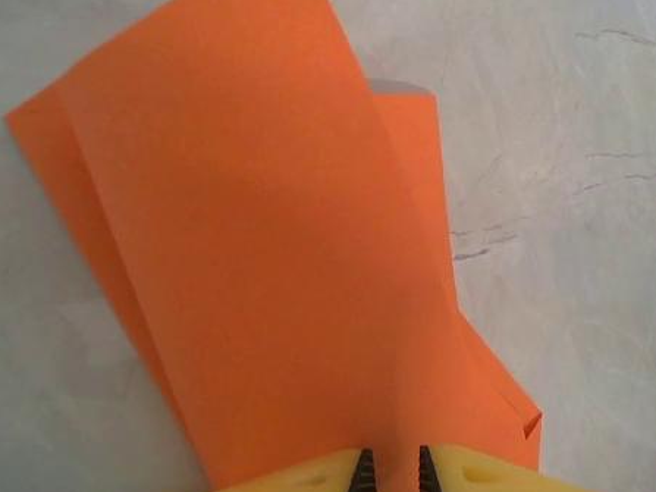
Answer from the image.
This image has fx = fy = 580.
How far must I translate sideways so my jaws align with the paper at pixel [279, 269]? left by 0.6 in
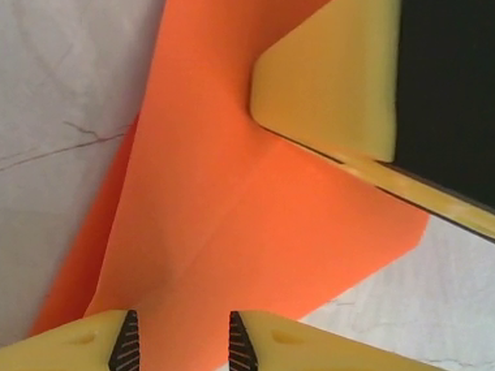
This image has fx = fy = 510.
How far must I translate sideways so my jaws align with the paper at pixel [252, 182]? right by 0.6 in
